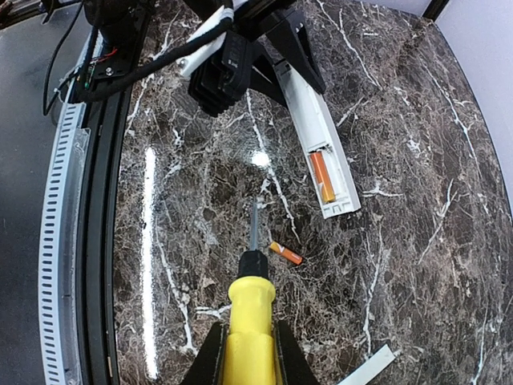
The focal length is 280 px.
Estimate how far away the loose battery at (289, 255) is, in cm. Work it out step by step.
Real span ≈ 4.5 cm
Opposite edges: (270, 244), (301, 262)
Apparent span = √((301 − 270)² + (262 − 244)²) = 36 px
Depth = focal length × real span ÷ apparent span = 280 × 4.5 ÷ 36 = 35.0 cm
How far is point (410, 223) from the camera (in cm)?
35.7
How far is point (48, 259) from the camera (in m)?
0.310
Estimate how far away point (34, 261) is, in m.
0.307
